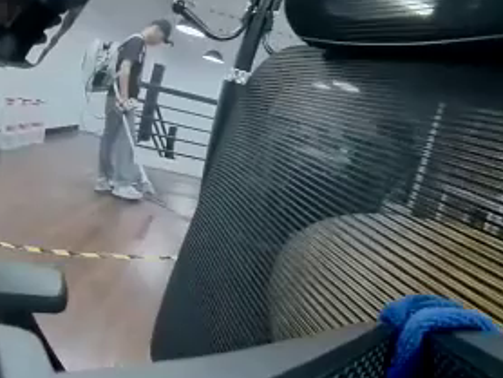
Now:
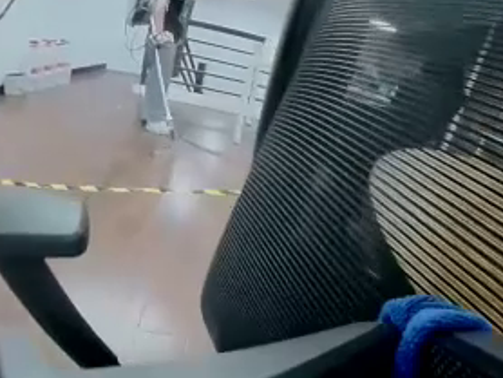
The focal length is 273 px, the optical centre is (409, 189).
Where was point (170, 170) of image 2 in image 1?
[142, 236]
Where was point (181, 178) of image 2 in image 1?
[150, 243]
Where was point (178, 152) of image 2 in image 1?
[153, 217]
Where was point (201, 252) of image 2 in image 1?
hidden
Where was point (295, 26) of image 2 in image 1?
[220, 127]
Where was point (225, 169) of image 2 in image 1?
hidden
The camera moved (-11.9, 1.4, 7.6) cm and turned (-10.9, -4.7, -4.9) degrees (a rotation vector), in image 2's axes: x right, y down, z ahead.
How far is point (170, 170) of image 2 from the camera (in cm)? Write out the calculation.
In image 1: (142, 236)
Lens distortion: too large to triangulate
Depth ≈ 143.8 cm
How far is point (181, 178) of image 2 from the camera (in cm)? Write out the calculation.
In image 1: (150, 243)
Lens distortion: too large to triangulate
Depth ≈ 142.6 cm
